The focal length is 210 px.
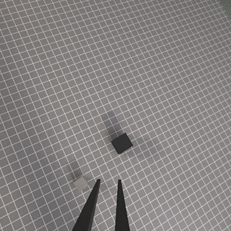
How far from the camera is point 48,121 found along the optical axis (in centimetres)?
44.8

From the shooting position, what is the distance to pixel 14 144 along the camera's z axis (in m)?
0.43

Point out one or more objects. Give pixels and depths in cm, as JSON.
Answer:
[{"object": "block", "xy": [80, 183], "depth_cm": 41.1}]

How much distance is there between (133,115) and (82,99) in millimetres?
123

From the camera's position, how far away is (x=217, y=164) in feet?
1.59

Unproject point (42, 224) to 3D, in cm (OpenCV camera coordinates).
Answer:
(-13.7, 20.6, 40.6)

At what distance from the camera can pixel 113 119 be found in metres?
0.47

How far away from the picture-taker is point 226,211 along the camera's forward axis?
46.4 centimetres

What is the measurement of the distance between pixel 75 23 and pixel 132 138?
313 millimetres

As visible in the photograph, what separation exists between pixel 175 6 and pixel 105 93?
1.096ft

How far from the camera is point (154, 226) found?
43.4 cm

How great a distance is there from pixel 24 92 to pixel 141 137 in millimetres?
272

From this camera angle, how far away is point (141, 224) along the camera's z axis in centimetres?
43.2

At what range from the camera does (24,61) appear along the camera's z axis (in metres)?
0.47

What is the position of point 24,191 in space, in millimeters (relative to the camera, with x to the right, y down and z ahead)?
(-174, 147, 413)
